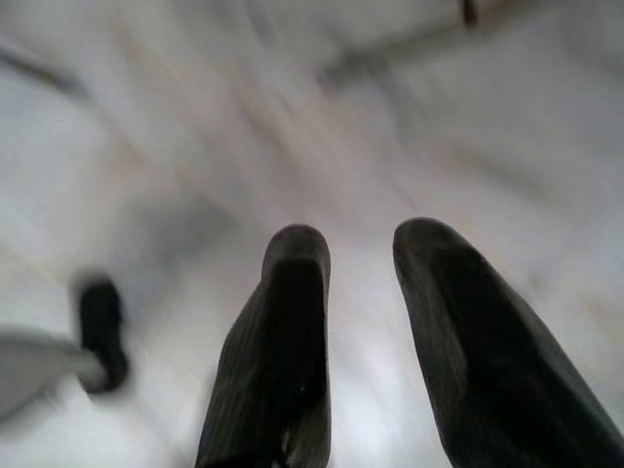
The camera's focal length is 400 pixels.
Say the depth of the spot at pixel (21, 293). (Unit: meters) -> About 0.628 m
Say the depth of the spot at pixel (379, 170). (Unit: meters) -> About 0.644 m
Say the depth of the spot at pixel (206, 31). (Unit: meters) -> About 0.702 m
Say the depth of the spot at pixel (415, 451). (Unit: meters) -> About 0.600 m
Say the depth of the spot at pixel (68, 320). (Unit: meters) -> About 0.623 m
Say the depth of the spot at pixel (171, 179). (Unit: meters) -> About 0.648 m
